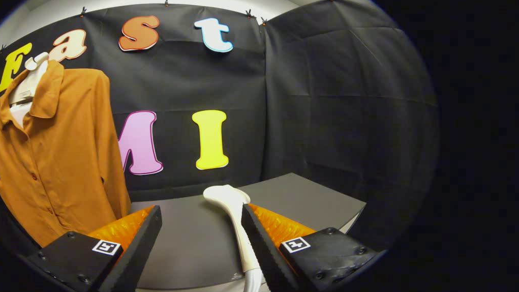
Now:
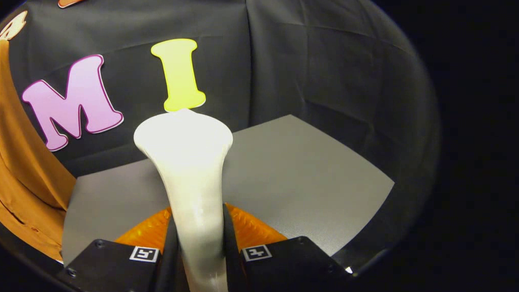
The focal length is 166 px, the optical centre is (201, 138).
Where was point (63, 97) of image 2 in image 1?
[118, 139]
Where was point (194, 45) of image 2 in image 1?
[224, 117]
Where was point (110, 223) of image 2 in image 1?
[170, 230]
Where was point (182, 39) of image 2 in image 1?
[216, 111]
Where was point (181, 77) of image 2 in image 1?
[212, 142]
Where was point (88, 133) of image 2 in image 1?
[130, 173]
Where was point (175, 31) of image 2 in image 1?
[210, 102]
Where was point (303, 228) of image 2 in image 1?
hidden
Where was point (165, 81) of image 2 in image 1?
[200, 144]
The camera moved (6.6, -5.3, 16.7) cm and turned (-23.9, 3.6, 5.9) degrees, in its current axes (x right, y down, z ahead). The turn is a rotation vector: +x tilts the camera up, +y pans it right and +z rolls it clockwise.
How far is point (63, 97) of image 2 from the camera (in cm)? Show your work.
In image 1: (118, 139)
Lens distortion: too large to triangulate
Estimated depth ≈ 44.2 cm
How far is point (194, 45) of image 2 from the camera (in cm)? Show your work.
In image 1: (224, 117)
Lens distortion: too large to triangulate
Estimated depth ≈ 56.1 cm
